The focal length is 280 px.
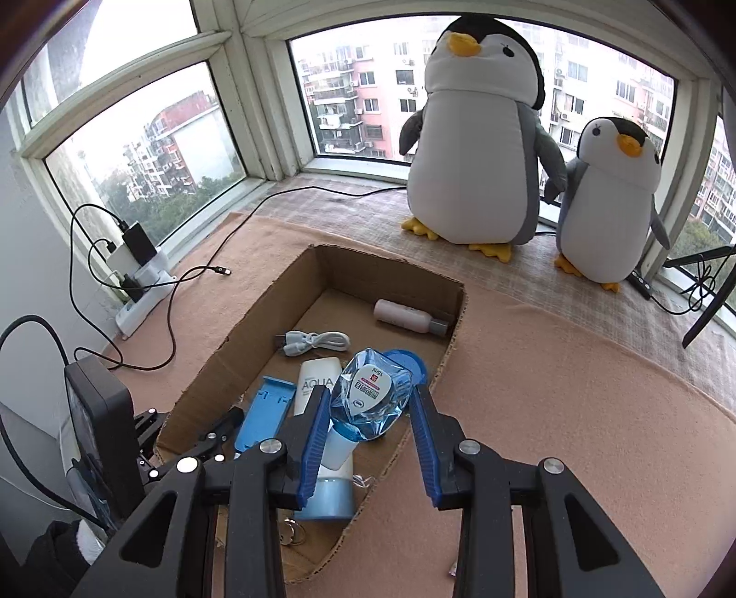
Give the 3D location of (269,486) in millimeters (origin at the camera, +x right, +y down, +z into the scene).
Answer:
(-27, 45, 64)

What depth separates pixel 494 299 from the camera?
0.29 m

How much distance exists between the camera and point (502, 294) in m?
0.29

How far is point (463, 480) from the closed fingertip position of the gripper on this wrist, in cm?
6.7

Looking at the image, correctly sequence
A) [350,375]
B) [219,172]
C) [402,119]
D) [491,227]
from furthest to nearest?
[219,172], [402,119], [491,227], [350,375]

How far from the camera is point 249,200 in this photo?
1.675 ft

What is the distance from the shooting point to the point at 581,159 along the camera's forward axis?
21.3 centimetres

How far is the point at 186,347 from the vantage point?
0.31 m

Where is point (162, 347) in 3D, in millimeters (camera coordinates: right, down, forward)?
(-284, 37, 314)

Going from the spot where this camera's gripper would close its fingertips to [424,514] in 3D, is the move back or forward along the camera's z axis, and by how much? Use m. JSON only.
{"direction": "forward", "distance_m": 0.050}

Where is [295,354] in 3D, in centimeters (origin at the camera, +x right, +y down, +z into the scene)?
(-7.3, 3.4, 27.0)

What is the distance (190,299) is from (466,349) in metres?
0.38

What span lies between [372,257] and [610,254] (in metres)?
0.28

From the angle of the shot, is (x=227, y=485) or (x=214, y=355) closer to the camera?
(x=227, y=485)

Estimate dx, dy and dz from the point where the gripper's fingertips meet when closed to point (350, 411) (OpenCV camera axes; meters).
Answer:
(-0.009, 0.000, -0.019)

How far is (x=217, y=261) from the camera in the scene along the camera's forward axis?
0.40m

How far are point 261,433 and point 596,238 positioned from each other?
1.329 feet

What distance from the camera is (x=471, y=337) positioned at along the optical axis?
10.49 inches

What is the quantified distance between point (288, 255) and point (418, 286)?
208 millimetres

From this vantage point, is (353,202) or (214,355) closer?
(214,355)

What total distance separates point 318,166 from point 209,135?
0.24 meters

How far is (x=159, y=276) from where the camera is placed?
364mm

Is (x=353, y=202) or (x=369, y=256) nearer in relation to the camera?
(x=369, y=256)

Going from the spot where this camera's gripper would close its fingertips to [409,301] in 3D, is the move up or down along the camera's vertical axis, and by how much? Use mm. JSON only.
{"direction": "up", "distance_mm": 54}

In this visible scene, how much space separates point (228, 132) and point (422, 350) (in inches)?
22.47

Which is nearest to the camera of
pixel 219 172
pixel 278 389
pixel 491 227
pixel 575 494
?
pixel 575 494

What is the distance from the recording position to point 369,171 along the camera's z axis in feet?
1.57
